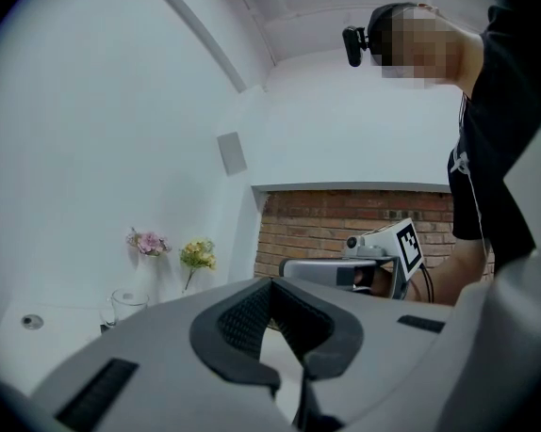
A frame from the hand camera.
**Which is the more distant of the surface at (363, 239) and the surface at (188, 271)?**
The surface at (188, 271).

**please estimate depth for the surface at (277, 129)**
81.7 cm.

**I want to know how far the surface at (204, 268) is from the camera.**
62.5 cm.

**What's the camera's distance to the surface at (319, 248)?**
69.4 cm.

**Find the distance between the surface at (291, 340) and the camera.**
8.6 cm.

**From the camera, how far is the surface at (357, 154)?**
58.6 cm.

**Next, the distance between the surface at (363, 239) and the surface at (319, 248).**
54.3 cm.

